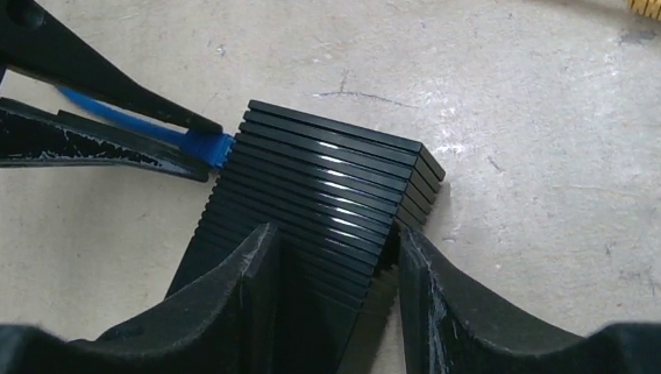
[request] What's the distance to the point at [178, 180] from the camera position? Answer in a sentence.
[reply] I'd estimate 20.9 cm.
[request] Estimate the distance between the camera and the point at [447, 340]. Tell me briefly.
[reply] Roughly 7.8 cm.
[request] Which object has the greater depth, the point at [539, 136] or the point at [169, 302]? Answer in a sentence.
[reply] The more distant is the point at [539, 136].
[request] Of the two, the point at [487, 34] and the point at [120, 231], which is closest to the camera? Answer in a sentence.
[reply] The point at [487, 34] is nearer.
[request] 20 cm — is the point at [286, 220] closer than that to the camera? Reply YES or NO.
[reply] YES
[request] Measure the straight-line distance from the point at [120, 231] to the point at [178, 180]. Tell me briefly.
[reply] 3.3 cm or so.
